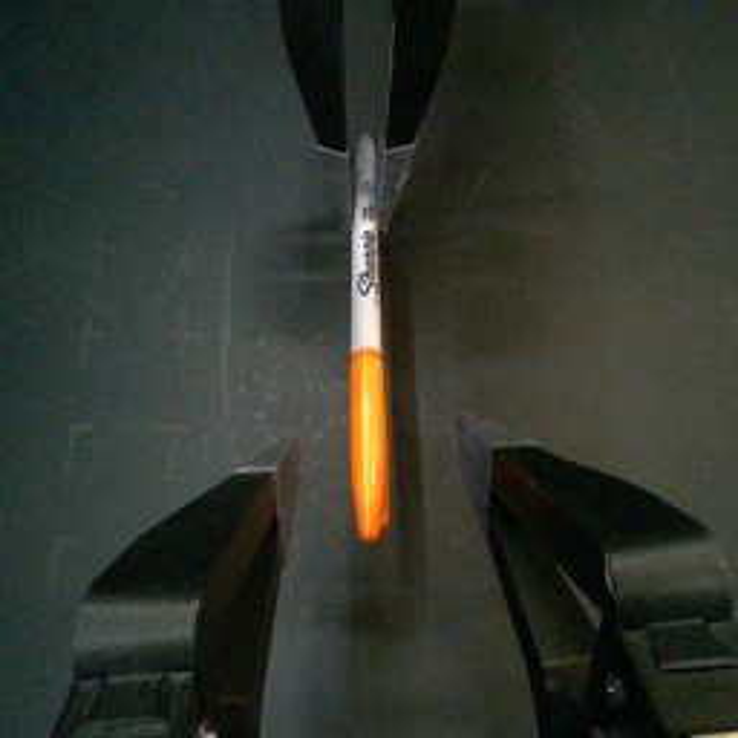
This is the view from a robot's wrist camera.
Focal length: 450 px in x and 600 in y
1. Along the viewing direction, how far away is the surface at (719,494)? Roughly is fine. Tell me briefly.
Estimated at 21 centimetres.
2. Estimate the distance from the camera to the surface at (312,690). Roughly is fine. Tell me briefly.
19 centimetres from the camera.
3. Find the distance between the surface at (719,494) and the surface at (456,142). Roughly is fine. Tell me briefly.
Best guess: 18 centimetres.
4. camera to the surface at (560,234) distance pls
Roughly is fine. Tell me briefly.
Close to 24 centimetres.
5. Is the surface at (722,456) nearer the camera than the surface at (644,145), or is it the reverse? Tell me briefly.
The surface at (722,456), it seems.
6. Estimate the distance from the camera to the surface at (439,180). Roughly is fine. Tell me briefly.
Depth: 25 centimetres.
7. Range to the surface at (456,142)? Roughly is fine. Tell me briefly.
Maybe 25 centimetres.
